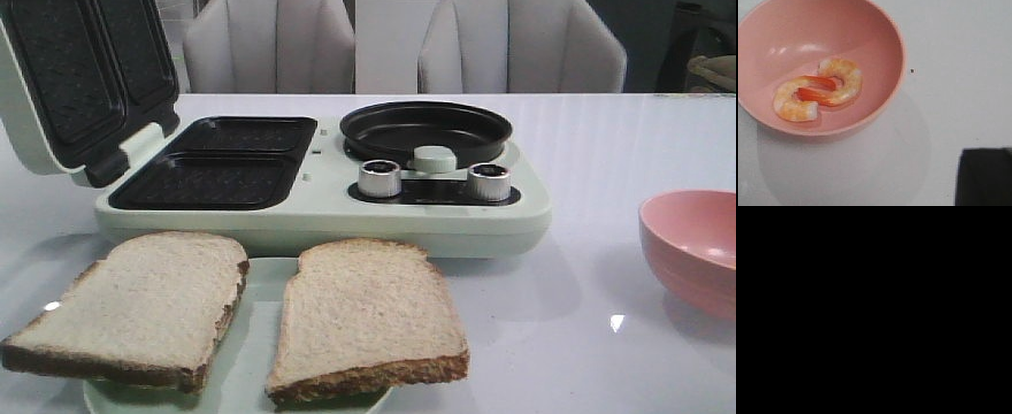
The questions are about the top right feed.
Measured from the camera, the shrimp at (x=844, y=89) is 39.2 cm away.
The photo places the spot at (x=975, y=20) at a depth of 45.6 cm.
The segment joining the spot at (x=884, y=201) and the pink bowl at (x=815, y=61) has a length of 12.9 cm.
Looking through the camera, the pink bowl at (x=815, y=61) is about 40.6 cm away.
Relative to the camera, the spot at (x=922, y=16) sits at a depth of 45.4 cm.
